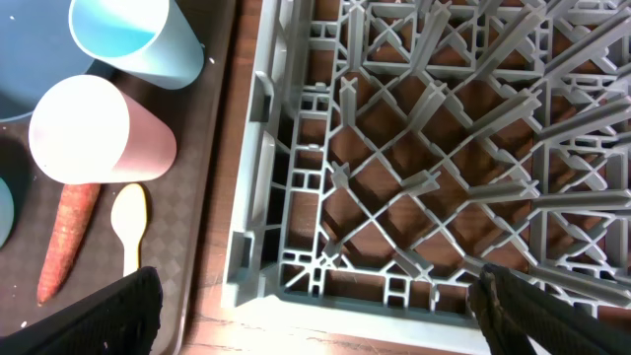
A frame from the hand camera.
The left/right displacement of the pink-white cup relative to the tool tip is 149 mm left.
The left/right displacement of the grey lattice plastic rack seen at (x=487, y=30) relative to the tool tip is 146 mm right.
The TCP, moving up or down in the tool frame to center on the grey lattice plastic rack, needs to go 72 mm up.
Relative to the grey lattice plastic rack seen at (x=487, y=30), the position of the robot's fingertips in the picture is lower.
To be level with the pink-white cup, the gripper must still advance 138 mm.
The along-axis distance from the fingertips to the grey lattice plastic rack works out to 224 mm.
